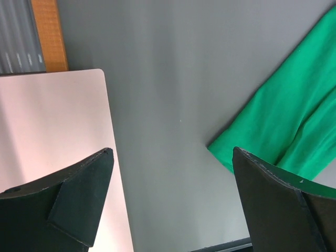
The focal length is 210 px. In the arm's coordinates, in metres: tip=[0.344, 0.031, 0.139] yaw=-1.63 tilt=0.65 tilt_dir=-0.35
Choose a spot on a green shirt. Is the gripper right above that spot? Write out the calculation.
Green shirt: at (283, 126)
Going straight down, the gripper lands at: (152, 117)
Offset right in the image ≈ 0.196 m
Offset up in the image ≈ -0.024 m
Image right, in the arm's axes = (cos(yaw), sin(yaw)) = (cos(-1.63), sin(-1.63)) = (-0.059, -0.998)
Image up, in the arm's axes = (-sin(yaw), cos(yaw)) = (0.998, -0.059)
Move = offset right × image right + offset up × image up = 0.196 × (-0.059, -0.998) + (-0.024) × (0.998, -0.059) = (-0.036, -0.194) m
Target = tip + move = (0.344, 0.031) + (-0.036, -0.194) = (0.308, -0.163) m
Distance to move = √((-0.036)² + (-0.194)²) = 0.197 m
Lined up (within 0.02 m)? 0.197 ≥ 0.02, so no
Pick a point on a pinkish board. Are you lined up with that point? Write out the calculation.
Pinkish board: at (47, 147)
Going straight down, the gripper lands at: (152, 117)
Offset right in the image ≈ -0.121 m
Offset up in the image ≈ -0.022 m
Image right, in the arm's axes = (cos(yaw), sin(yaw)) = (cos(-1.63), sin(-1.63)) = (-0.059, -0.998)
Image up, in the arm's axes = (-sin(yaw), cos(yaw)) = (0.998, -0.059)
Move = offset right × image right + offset up × image up = -0.121 × (-0.059, -0.998) + (-0.022) × (0.998, -0.059) = (-0.015, 0.122) m
Target = tip + move = (0.344, 0.031) + (-0.015, 0.122) = (0.329, 0.153) m
Distance to move = √((-0.015)² + 0.122²) = 0.123 m
Lined up (within 0.02 m)? 0.123 ≥ 0.02, so no
